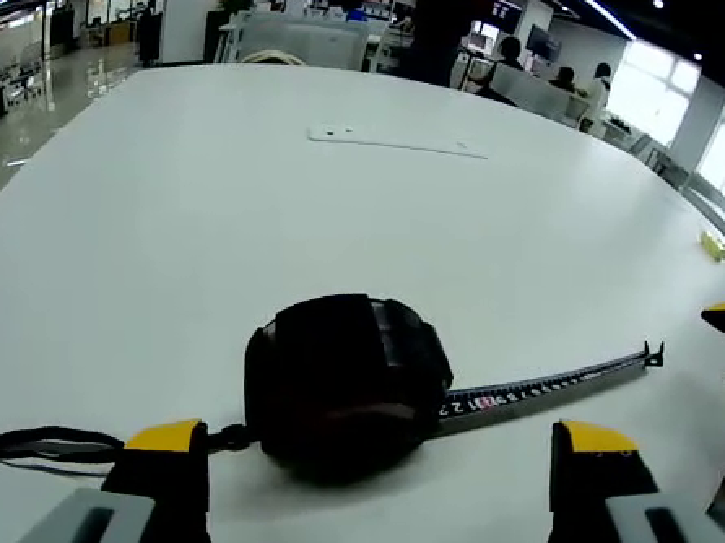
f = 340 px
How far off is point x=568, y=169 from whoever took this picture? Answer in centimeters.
I'd say 63.3 cm.
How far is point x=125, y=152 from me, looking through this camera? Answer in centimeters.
The camera is 34.3 cm from point x=125, y=152.
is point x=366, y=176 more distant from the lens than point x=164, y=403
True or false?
true
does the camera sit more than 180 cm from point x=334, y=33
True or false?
false
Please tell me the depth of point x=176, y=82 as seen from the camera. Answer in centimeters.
Roughly 61.3 cm from the viewpoint.
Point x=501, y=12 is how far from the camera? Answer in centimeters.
Somewhere near 262.8 cm.
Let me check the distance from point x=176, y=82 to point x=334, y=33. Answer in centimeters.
I get 62.8 cm.
